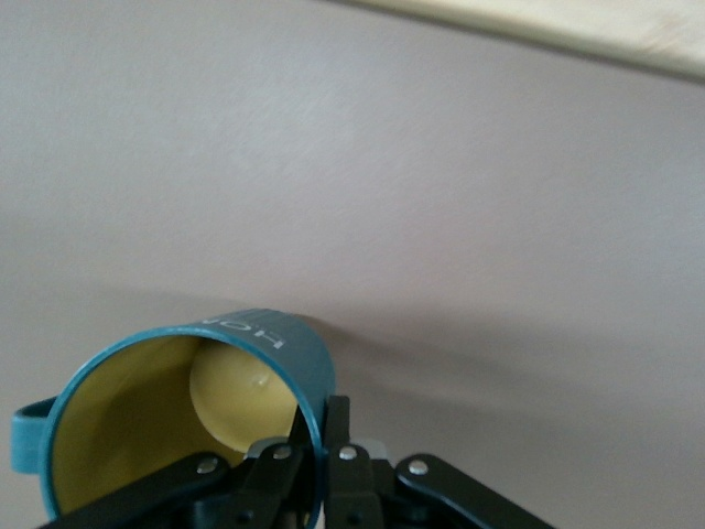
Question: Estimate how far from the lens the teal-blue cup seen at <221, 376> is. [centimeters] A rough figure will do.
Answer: Approximately 22cm.

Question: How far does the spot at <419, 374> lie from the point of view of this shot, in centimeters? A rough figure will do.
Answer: Approximately 25cm.

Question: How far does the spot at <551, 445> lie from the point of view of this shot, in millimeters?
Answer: Approximately 250mm.

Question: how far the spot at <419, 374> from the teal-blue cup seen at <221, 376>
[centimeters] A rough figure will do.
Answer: Approximately 11cm.

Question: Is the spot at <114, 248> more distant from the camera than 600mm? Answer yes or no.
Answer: No.

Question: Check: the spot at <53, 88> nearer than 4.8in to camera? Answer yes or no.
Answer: No.

